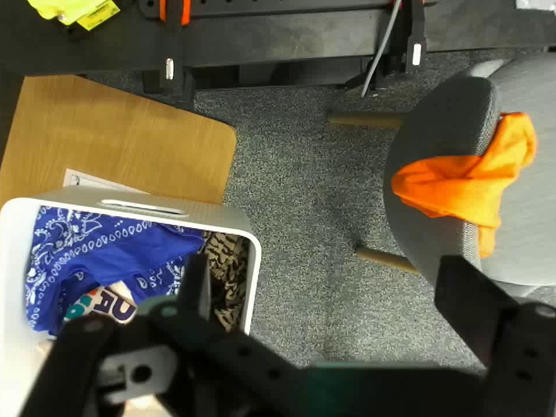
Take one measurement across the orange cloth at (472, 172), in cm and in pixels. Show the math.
True size ≈ 14.3 cm
Edges: (441, 216), (514, 113)
Size in pixels = √((514 − 441)² + (216 − 113)²) = 126 px
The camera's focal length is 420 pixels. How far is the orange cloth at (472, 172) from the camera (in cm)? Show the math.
Depth = focal length × true size / size in pixels = 420 × 14.3 / 126 = 47.7 cm
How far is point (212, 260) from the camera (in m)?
0.535
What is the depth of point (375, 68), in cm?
47.0
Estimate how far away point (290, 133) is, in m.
1.258
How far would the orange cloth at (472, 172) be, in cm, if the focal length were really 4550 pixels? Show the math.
Depth = focal length × true size / size in pixels = 4550 × 14.3 / 126 = 516.4 cm
